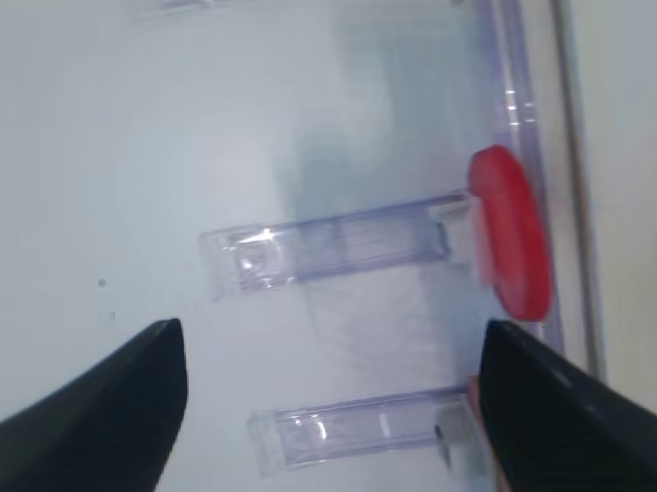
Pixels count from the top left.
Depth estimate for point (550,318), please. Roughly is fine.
approx. 12 inches
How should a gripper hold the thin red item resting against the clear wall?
Gently, by its flat sides
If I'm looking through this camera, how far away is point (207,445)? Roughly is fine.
approx. 12 inches
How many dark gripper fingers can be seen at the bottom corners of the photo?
Two fingers
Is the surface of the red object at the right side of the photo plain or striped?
Plain
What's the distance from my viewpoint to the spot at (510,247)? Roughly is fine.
approx. 8 inches
